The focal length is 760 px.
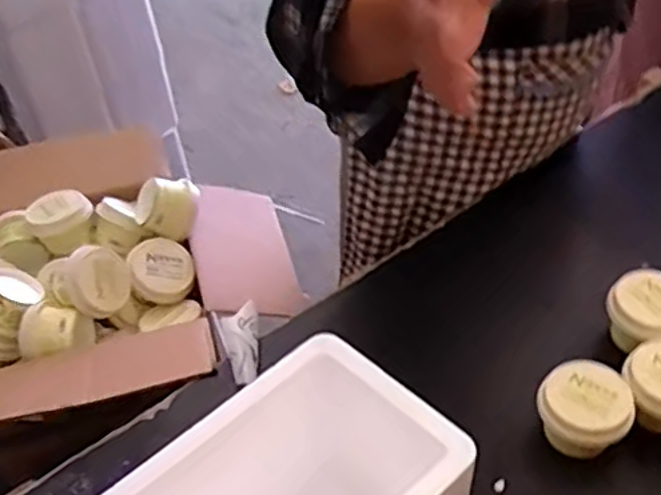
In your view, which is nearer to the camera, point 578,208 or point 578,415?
point 578,415

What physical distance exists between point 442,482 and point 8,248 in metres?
0.781

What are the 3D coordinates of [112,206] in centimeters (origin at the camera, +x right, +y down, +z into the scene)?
(-29.3, -5.3, 106.0)

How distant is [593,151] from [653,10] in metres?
0.340

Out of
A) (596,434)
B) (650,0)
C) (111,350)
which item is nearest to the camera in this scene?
(596,434)

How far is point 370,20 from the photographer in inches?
24.98

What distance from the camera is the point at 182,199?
1.028 metres

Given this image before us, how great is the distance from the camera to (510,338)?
4.052 feet

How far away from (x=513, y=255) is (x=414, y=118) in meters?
0.397

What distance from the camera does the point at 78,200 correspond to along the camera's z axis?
3.417 feet

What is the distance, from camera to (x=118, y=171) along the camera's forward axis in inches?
51.92

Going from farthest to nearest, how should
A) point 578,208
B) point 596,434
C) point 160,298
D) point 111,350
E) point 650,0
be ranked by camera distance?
1. point 650,0
2. point 578,208
3. point 160,298
4. point 111,350
5. point 596,434

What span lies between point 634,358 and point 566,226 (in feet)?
1.515

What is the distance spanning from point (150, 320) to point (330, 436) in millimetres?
448

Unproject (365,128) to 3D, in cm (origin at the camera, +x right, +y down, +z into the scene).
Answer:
(3.3, -10.7, 70.9)

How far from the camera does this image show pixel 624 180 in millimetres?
1088

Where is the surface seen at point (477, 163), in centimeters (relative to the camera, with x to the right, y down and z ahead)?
(18.2, -10.2, 94.2)

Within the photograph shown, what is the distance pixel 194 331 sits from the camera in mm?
857

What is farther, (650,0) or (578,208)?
(650,0)

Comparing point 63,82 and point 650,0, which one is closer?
point 650,0

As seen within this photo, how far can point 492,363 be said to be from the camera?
1251mm

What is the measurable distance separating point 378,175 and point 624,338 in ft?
1.162

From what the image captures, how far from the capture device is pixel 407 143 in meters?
0.920
